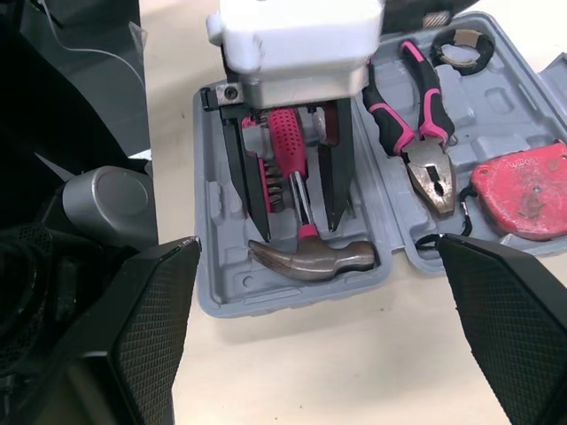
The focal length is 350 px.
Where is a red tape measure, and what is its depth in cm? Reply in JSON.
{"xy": [524, 181], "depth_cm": 20.4}
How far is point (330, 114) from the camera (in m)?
0.191
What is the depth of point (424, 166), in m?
0.221
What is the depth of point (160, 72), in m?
0.352
